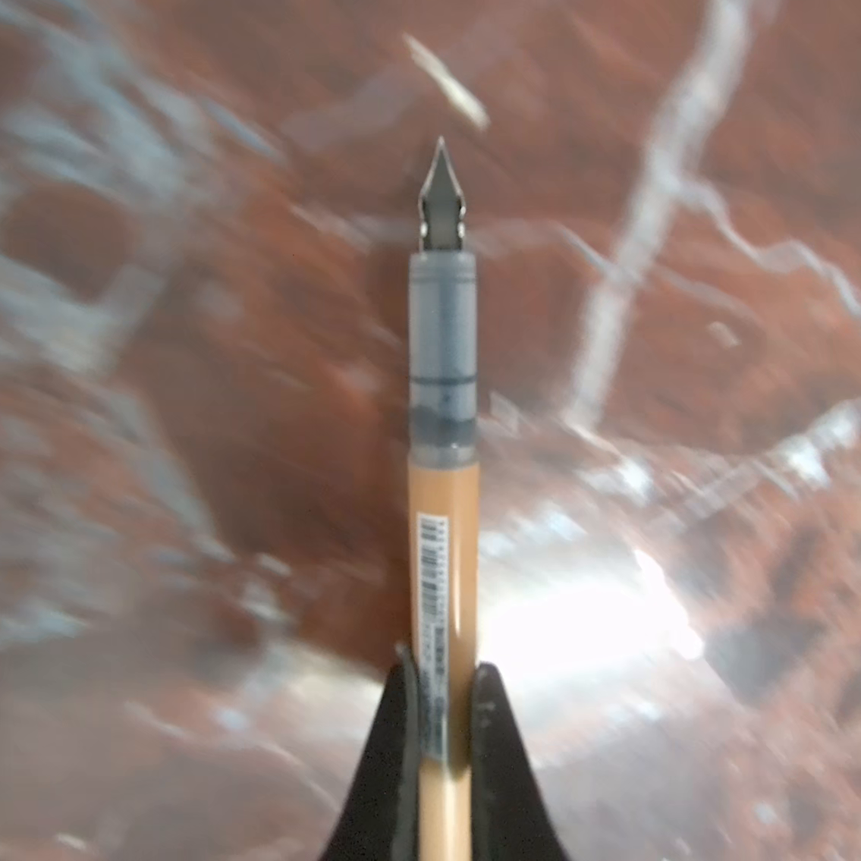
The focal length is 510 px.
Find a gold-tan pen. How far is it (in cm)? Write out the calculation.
Location: (443, 265)
Edges: (408, 499), (478, 499)
Size in pixels = 478 - 408 = 70 px
Real size: about 1.1 cm
Depth = focal length * real size / size in pixels = 510 * 1.1 / 70 = 8.0 cm
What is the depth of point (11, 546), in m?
0.082
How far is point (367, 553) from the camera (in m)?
0.093
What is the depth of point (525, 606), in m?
0.102
